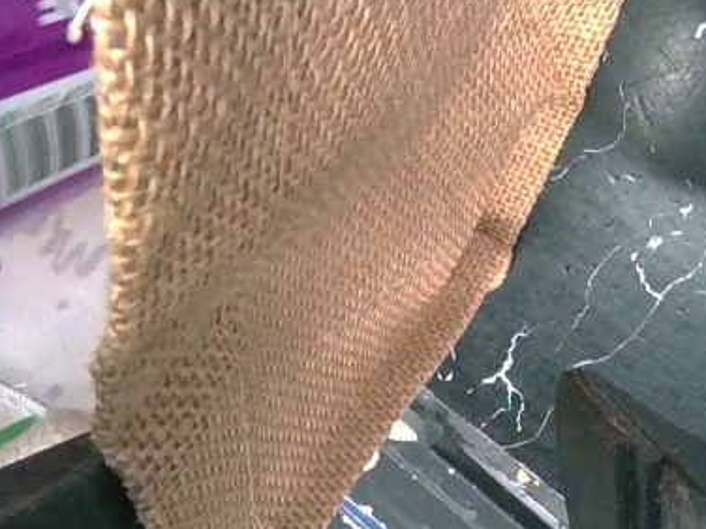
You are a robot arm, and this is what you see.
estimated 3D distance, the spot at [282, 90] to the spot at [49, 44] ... 5.8 cm
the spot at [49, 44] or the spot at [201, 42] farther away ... the spot at [49, 44]
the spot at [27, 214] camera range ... 13.9 cm
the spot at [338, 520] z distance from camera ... 33.5 cm
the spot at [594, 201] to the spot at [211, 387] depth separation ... 10.4 cm
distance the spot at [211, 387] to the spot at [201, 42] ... 4.8 cm
